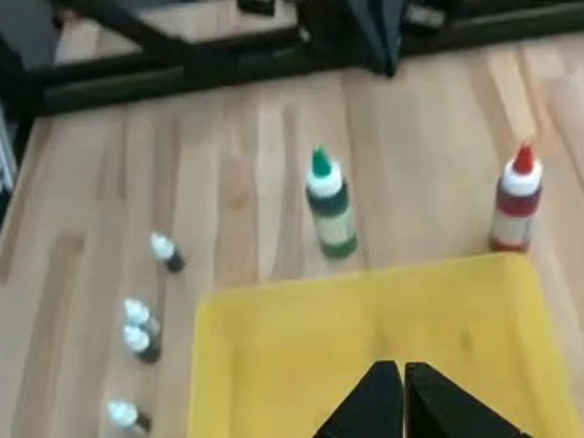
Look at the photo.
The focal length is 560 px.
If the pinkish red bottle at x=519, y=185 were slid right in the camera's view with the gripper held still, would the two get closer? Answer: no
If the robot kept only the right half of the image, would the pinkish red bottle at x=519, y=185 still be visible? Answer: yes
